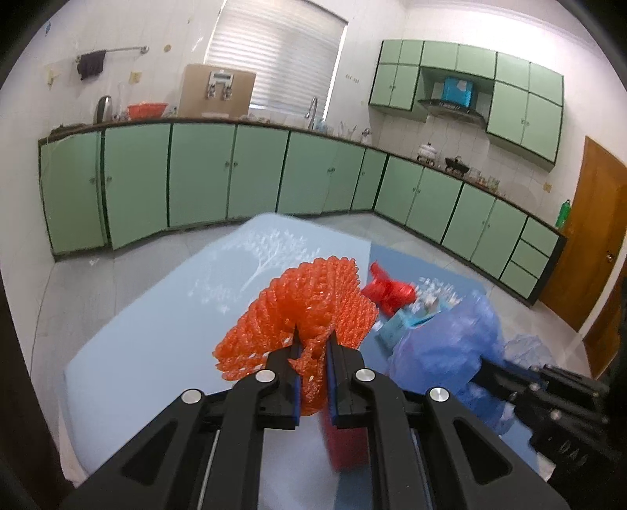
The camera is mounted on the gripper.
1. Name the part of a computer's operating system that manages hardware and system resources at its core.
The kernel
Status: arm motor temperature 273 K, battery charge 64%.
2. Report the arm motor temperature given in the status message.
The arm motor temperature is 273 K.
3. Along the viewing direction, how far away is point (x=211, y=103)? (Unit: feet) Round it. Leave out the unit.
4
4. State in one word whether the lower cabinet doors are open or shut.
Shut
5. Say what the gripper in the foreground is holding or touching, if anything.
It is holding a bumpy, translucent orange item that looks like netting or bubble wrap.
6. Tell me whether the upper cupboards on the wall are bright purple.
No, the upper cupboards are green.
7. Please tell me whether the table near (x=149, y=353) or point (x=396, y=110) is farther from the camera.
point (x=396, y=110)
